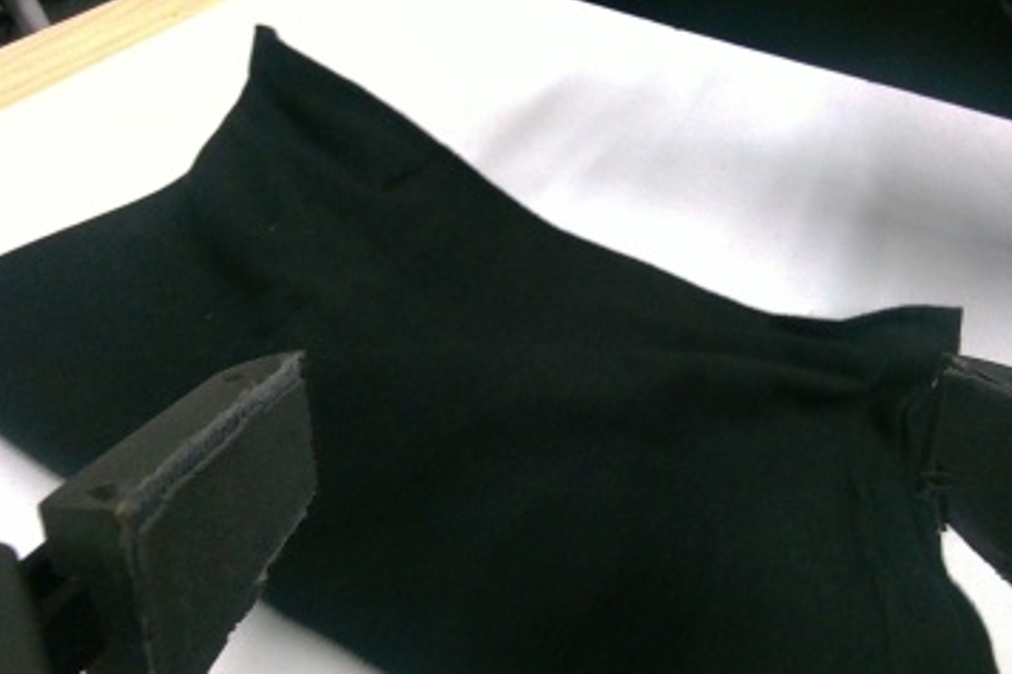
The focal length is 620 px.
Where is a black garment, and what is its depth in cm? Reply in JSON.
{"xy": [618, 499], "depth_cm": 19.1}
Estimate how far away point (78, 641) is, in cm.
5.3
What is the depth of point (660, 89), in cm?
35.0
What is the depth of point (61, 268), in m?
0.231
